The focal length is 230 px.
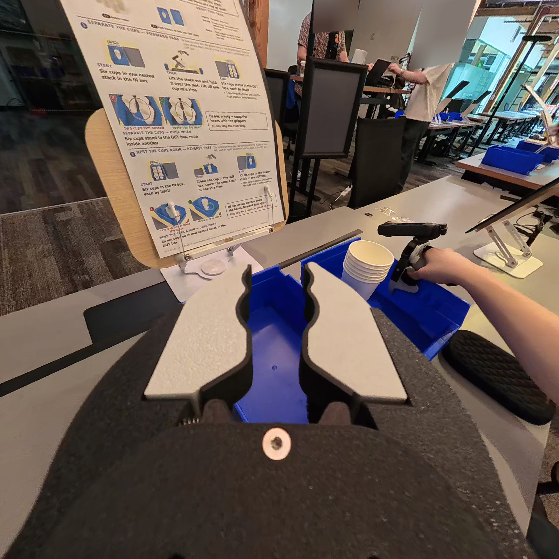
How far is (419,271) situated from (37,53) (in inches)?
251.15

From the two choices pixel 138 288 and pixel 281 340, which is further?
pixel 138 288

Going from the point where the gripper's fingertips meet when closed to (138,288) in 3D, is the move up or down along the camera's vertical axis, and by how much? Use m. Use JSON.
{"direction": "down", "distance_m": 0.028}

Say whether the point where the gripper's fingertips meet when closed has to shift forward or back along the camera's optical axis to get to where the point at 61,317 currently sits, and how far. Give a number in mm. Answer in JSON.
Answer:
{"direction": "forward", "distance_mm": 311}

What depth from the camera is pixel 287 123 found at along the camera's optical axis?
2.848 meters

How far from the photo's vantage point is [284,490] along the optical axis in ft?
0.141

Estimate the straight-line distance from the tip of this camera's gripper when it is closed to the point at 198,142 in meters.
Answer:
0.360

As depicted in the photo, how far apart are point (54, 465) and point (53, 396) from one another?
0.444 metres

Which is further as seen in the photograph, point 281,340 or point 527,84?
point 527,84

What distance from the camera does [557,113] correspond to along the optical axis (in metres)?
3.729

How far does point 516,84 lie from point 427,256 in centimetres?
734.8

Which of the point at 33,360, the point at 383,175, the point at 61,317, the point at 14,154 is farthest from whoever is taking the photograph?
the point at 14,154

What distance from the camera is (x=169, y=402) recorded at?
0.061 metres

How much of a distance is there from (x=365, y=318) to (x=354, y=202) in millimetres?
1381

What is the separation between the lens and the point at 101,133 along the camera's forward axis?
0.317 metres

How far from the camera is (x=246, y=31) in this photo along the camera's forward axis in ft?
1.404

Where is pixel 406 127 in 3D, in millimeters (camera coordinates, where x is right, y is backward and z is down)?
(1401, -2598, -1679)

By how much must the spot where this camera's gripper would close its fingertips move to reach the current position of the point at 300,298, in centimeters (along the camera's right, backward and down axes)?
(4.1, -31.8, 4.5)

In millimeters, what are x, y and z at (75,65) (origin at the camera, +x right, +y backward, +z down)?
(-3454, -3966, -3621)

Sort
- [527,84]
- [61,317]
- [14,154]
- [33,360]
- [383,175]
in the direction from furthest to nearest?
[527,84], [14,154], [383,175], [61,317], [33,360]

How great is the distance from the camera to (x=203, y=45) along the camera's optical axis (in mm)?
382

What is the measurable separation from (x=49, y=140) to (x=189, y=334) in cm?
514.2

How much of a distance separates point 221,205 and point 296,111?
2.970 meters

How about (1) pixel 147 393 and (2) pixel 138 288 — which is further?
(2) pixel 138 288

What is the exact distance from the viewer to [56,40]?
3759 mm

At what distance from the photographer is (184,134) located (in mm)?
377

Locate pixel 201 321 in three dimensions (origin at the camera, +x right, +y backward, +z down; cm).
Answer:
(-2.8, -8.6, 1.5)
